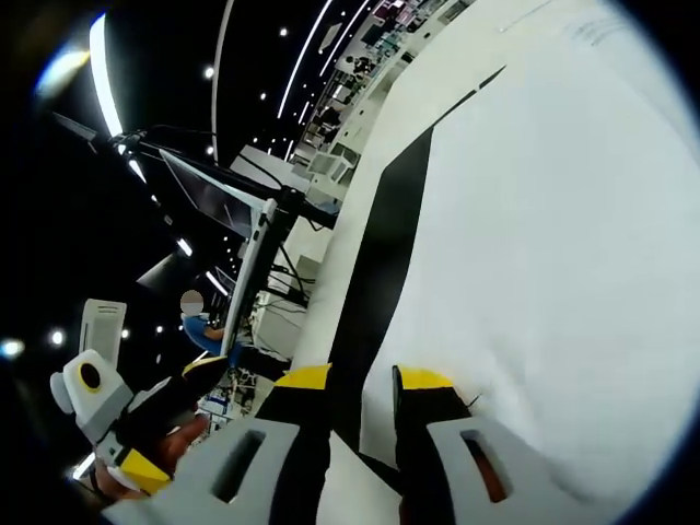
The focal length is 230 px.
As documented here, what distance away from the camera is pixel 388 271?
18.8cm

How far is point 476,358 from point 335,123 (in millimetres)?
5114

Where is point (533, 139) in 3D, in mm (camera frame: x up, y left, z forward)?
(69, -93, 83)

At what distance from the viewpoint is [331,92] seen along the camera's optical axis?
13.660ft

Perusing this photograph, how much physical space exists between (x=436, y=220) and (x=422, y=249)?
0.90 inches

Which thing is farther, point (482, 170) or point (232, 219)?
point (232, 219)

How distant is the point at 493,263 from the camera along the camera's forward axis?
92 millimetres

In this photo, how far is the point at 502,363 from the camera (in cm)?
6.8

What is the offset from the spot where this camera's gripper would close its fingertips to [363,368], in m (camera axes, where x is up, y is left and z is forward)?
(-0.013, 0.000, 0.036)

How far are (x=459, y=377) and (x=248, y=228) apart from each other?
50.9 cm

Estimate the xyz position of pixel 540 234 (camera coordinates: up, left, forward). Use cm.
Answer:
(1.3, -7.4, 7.2)

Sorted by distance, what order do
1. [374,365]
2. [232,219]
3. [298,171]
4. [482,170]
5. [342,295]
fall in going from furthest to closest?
[298,171] → [232,219] → [342,295] → [374,365] → [482,170]

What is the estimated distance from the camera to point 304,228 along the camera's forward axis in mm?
2025

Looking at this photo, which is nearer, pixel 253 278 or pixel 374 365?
pixel 374 365

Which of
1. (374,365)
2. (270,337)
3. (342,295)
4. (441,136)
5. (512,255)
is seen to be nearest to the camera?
(512,255)

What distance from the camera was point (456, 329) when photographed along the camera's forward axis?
9.8cm

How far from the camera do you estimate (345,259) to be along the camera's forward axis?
31.1 centimetres

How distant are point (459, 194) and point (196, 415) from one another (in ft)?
0.929

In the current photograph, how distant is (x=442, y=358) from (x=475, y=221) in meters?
0.074

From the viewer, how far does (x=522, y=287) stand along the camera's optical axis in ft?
0.242

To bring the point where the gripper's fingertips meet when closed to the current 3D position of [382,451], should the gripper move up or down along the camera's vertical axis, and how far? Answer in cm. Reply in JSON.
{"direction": "down", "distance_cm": 4.2}

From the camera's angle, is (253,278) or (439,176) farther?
(253,278)

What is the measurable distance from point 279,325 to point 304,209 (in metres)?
1.177

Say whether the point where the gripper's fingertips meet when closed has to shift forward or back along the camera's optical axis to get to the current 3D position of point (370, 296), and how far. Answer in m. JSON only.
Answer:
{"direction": "forward", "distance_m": 0.076}

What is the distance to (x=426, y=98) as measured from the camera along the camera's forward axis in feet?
0.916

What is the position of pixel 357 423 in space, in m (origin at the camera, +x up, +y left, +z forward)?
(-0.108, 0.001, 0.134)

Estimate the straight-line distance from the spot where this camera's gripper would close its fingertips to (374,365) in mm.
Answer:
25
